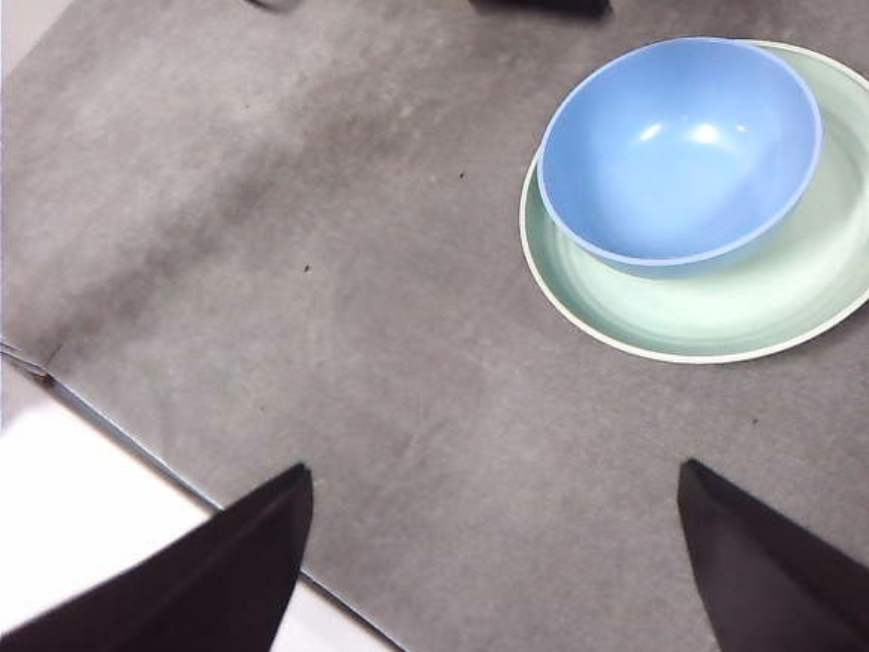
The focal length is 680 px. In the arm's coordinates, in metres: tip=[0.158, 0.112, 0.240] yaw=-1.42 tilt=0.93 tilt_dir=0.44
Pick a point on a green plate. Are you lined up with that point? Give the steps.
Green plate: pixel (836, 248)
Where the gripper would land, going straight down: (671, 615)
Error right in the picture ≈ 0.102 m
Error up in the picture ≈ 0.168 m
Picture right, in the arm's axes = (cos(yaw), sin(yaw)) = (cos(-1.42), sin(-1.42)) = (0.150, -0.989)
Picture up, in the arm's axes = (-sin(yaw), cos(yaw)) = (0.989, 0.150)
Move = error right × picture right + error up × picture up = 0.102 × (0.150, -0.989) + 0.168 × (0.989, 0.150) = (0.181, -0.076) m
Goal = tip + move = (0.158, 0.112) + (0.181, -0.076) = (0.339, 0.036) m
Length of the move = √(0.181² + (-0.076)²) = 0.196 m
Lined up (within 0.02 m)? 0.196 ≥ 0.02, so no
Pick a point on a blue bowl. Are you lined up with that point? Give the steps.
Blue bowl: pixel (682, 150)
Where the gripper would land, going straight down: (671, 615)
Error right in the picture ≈ 0.038 m
Error up in the picture ≈ 0.251 m
Picture right, in the arm's axes = (cos(yaw), sin(yaw)) = (cos(-1.42), sin(-1.42)) = (0.150, -0.989)
Picture up, in the arm's axes = (-sin(yaw), cos(yaw)) = (0.989, 0.150)
Move = error right × picture right + error up × picture up = 0.038 × (0.150, -0.989) + 0.251 × (0.989, 0.150) = (0.254, 0.000) m
Goal = tip + move = (0.158, 0.112) + (0.254, 0.000) = (0.412, 0.112) m
Length of the move = √(0.254² + 0.000²) = 0.254 m
Lined up (within 0.02 m)? 0.254 ≥ 0.02, so no
